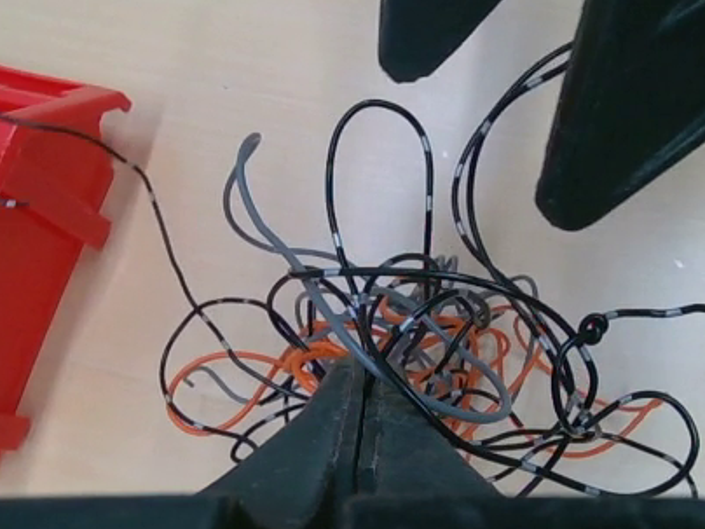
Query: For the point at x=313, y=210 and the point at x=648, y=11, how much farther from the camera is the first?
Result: 209 millimetres.
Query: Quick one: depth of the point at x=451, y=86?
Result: About 307 millimetres.
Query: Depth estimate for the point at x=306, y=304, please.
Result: Looks like 279 millimetres.
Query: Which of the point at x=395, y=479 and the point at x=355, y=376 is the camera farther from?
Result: The point at x=355, y=376 is further away.
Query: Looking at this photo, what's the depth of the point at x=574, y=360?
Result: Its depth is about 265 millimetres.
